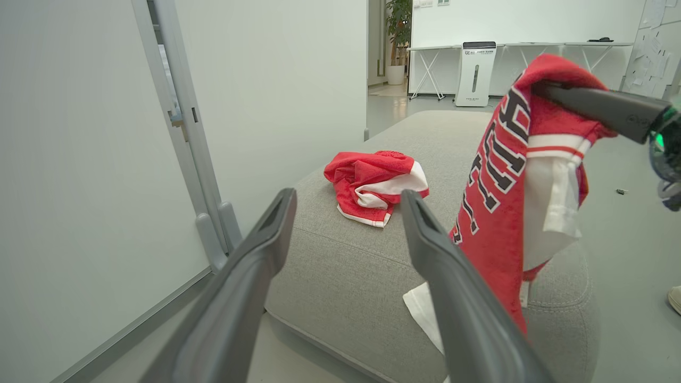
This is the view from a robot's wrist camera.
In the depth comparison of point (x=441, y=100) and the white appliance at (x=475, y=75), the closer one is the white appliance at (x=475, y=75).
The extra depth of point (x=487, y=30) over point (x=68, y=191) is 7.0 feet.
The Euclidean distance from the white appliance at (x=475, y=75) to point (x=487, y=30) measures 1.7 feet.
Point (x=264, y=38) sits 2.3 feet from the camera.
The real-world distance between point (x=68, y=191) and point (x=264, y=38) is approximately 1.9 feet.
Looking at point (x=386, y=57) and point (x=197, y=46), what sits nearer the lens is point (x=197, y=46).
Point (x=386, y=57) lies at a distance from point (x=197, y=46) of about 14.9 feet.
